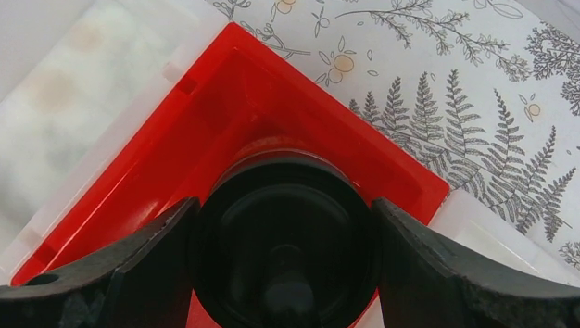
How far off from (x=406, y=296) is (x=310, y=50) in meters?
0.188

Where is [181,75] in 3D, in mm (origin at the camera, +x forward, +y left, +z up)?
(172, 47, 38)

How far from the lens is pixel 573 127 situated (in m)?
0.254

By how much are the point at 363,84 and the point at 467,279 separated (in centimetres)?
19.6

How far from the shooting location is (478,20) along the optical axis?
262mm

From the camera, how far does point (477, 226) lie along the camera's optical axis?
6.57 inches

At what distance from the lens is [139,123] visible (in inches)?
6.66

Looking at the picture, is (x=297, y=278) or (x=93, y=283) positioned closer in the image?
(x=93, y=283)

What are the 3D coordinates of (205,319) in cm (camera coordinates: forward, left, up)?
(22.4, 4.7, -8.6)

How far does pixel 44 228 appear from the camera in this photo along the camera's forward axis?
163 mm

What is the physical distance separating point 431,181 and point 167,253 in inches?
4.43

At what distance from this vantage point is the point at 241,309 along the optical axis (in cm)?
11.4

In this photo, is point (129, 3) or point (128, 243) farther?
point (129, 3)

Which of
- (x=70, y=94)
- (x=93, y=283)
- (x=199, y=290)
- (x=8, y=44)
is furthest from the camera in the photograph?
(x=70, y=94)

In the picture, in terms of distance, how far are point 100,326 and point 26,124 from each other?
0.223 m

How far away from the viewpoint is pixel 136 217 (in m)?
0.193

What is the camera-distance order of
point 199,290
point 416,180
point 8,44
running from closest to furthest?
1. point 199,290
2. point 416,180
3. point 8,44

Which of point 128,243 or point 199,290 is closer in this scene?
point 128,243

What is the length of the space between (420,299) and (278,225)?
0.132 feet

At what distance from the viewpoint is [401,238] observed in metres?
0.107

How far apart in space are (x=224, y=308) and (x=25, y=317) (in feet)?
0.234

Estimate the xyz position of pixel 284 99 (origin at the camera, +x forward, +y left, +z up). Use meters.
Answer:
(0.188, 0.002, 0.030)

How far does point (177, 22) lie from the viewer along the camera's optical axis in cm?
18.6
